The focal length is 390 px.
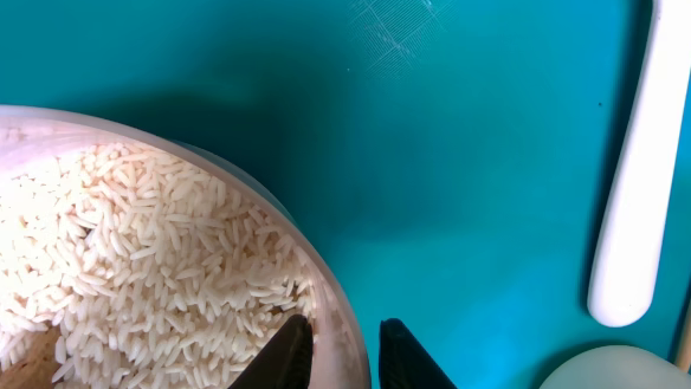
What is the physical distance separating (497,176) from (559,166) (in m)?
0.020

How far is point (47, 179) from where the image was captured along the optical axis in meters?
0.101

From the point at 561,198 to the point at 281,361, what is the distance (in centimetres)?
10.3

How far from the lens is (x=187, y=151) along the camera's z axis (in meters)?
0.106

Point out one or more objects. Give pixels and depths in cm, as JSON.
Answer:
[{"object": "small cup", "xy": [607, 381], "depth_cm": 12.7}, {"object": "fork", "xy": [641, 162], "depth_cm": 11.4}, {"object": "white bowl", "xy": [239, 179], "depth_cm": 10.7}]

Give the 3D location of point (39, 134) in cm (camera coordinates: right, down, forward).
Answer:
(-7.7, -1.5, 9.6)

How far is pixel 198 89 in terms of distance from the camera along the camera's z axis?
0.107 metres

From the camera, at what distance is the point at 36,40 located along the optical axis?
101 millimetres

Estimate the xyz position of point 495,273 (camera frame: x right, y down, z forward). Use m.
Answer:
(0.051, 0.027, 0.130)

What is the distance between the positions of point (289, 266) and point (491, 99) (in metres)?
0.078

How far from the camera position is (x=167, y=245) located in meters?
0.105

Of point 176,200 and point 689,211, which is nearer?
point 176,200

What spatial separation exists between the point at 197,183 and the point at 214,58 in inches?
1.37

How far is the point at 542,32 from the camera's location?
10.9 centimetres

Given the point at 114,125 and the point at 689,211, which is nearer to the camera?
the point at 114,125

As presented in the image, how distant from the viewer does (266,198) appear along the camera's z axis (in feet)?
0.357

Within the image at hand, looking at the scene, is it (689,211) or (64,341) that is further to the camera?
(689,211)

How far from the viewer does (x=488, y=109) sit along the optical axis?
11.4 cm
